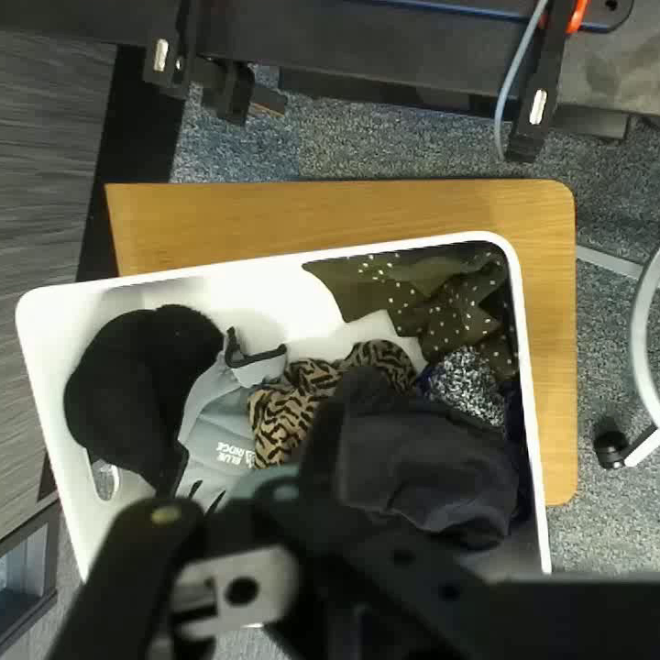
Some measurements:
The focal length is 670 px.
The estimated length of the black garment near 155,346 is 0.146 m.
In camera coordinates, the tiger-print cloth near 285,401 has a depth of 0.606 m.
